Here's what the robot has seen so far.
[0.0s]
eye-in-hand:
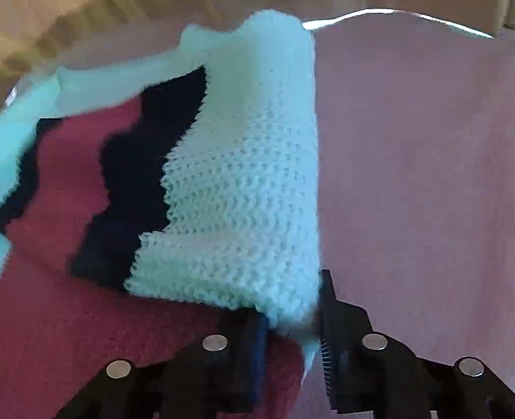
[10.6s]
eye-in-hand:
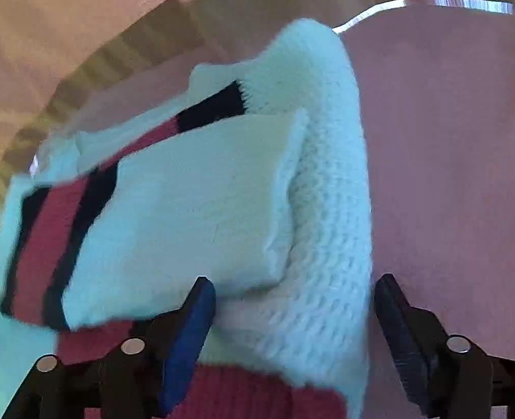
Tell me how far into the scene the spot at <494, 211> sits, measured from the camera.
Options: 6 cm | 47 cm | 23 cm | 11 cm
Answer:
11 cm
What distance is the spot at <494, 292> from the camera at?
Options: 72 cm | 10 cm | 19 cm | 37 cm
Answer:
10 cm
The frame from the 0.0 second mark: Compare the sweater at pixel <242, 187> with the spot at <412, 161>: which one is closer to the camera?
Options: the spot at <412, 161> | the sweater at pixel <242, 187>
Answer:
the sweater at pixel <242, 187>
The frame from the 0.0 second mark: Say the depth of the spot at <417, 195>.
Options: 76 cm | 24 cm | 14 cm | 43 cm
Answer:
14 cm
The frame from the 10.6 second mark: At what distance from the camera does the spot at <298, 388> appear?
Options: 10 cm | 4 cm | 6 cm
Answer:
10 cm
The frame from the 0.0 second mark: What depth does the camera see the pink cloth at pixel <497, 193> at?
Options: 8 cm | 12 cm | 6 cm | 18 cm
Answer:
12 cm
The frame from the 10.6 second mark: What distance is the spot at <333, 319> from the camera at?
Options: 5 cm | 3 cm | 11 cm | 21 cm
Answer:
11 cm
